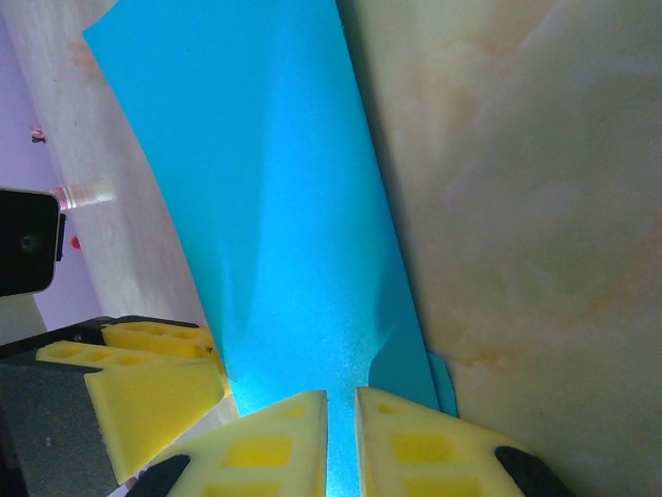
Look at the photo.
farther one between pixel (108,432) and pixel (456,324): pixel (108,432)
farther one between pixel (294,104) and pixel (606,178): pixel (294,104)
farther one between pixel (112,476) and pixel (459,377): pixel (112,476)
